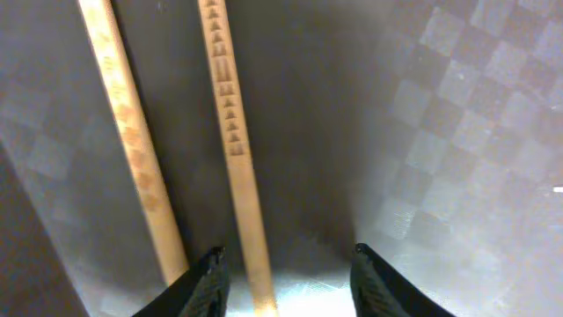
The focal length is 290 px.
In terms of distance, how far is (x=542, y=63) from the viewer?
9.5 cm

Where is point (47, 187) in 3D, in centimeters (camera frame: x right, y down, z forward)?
(-7.6, 0.9, 9.1)

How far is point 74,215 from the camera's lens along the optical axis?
9.2cm

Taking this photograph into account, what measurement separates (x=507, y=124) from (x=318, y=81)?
67 mm

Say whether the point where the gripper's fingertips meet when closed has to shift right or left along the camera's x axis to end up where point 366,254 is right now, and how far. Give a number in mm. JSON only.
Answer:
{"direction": "right", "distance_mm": 26}

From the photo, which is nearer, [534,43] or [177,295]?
[177,295]

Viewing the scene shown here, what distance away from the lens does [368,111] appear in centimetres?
9.4

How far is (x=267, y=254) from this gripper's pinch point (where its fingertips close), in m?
0.005

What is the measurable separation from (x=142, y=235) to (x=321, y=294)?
64 millimetres

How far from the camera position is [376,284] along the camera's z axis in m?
0.069

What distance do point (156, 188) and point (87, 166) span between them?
0.93 inches

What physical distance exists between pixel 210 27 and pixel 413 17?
6.4 centimetres

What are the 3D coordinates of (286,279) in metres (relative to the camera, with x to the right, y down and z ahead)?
(0.001, 0.042, 0.099)

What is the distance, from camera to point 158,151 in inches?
3.61

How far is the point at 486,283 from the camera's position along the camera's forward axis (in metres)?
0.103

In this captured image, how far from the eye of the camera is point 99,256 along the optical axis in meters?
0.094

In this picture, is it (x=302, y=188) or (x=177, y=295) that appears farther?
(x=302, y=188)

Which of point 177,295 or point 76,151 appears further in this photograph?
point 76,151

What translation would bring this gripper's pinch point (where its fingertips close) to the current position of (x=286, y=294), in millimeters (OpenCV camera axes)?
(2, 14, 4)

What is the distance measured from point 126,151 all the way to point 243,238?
46 millimetres

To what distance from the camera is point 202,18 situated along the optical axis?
3.37 inches

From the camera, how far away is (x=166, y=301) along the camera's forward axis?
6.1 cm

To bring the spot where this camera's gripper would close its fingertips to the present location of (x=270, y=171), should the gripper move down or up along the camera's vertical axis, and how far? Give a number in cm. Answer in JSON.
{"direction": "up", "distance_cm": 3.0}

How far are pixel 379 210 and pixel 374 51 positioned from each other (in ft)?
0.172

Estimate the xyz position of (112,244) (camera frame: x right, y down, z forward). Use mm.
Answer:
(-57, 28, 94)
